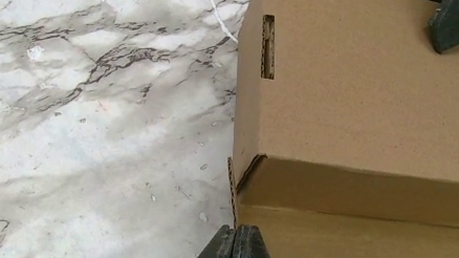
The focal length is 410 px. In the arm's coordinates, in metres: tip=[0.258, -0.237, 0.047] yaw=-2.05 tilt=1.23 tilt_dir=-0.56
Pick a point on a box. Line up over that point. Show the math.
Box: pixel (406, 174)
Where the gripper would land: (221, 254)
Offset right in the picture ≈ 0.059 m
Offset up in the picture ≈ 0.021 m
Picture right, in the arm's axes = (cos(yaw), sin(yaw)) = (cos(-2.05), sin(-2.05)) = (-0.461, -0.887)
Picture up, in the arm's axes = (-sin(yaw), cos(yaw)) = (0.887, -0.461)
Move = offset right × picture right + offset up × picture up = 0.059 × (-0.461, -0.887) + 0.021 × (0.887, -0.461) = (-0.009, -0.062) m
Target = tip + move = (0.258, -0.237) + (-0.009, -0.062) = (0.249, -0.299) m
Length of the move = √((-0.009)² + (-0.062)²) = 0.063 m
Lined up already (within 0.02 m)? 0.063 ≥ 0.02, so no
